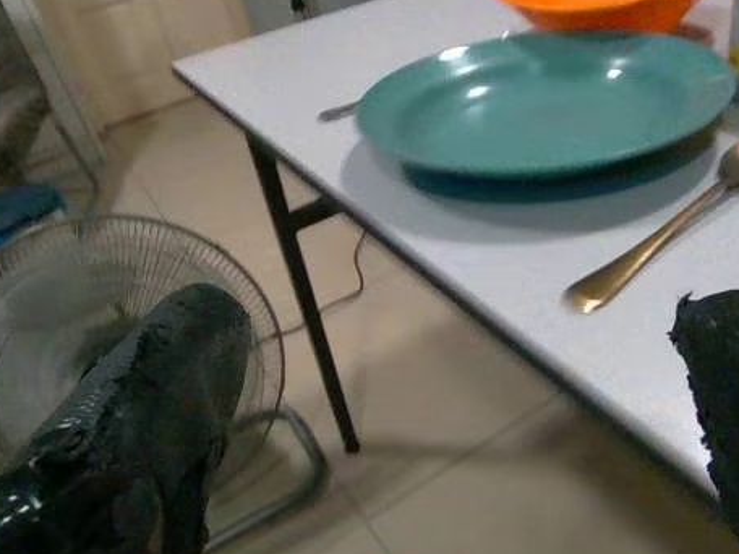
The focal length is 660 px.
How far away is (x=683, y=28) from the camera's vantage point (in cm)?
52.3

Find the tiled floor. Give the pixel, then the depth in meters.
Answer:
[435, 524], 0.984 meters

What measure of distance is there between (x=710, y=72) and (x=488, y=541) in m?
0.753

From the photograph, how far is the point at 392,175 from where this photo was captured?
0.416 m

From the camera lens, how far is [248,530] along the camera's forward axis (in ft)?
3.429

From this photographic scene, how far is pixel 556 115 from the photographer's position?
0.432 meters

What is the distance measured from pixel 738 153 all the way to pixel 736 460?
0.291 m

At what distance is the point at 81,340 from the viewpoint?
938 mm

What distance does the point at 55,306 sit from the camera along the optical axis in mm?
936

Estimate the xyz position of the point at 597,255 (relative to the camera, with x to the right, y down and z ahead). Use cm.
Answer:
(10.9, -1.0, 30.8)

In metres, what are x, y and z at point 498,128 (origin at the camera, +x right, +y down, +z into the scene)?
(0.086, -0.099, 0.435)

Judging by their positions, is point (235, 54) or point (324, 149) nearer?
point (324, 149)

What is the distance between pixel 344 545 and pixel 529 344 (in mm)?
817

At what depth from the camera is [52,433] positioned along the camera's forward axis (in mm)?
65

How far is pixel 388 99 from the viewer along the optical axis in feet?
1.471

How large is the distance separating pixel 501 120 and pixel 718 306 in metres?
0.377

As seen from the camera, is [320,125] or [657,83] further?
[320,125]

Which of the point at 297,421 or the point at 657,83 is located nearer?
the point at 657,83
